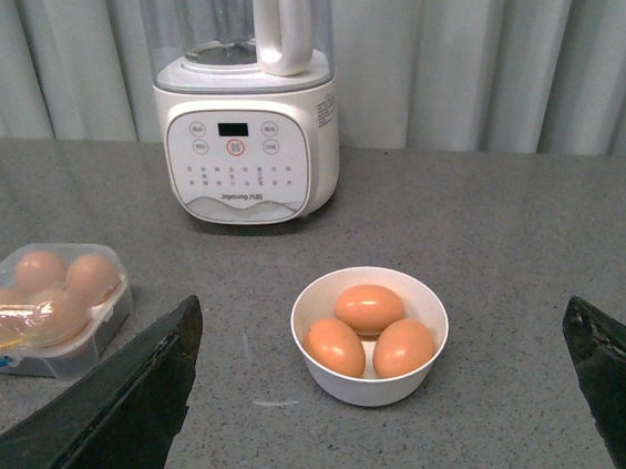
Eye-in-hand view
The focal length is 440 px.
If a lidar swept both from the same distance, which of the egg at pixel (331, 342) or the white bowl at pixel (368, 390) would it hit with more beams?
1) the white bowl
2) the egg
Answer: 1) the white bowl
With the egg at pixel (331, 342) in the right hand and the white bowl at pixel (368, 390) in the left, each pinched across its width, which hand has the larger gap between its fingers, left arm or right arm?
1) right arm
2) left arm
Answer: 2) left arm
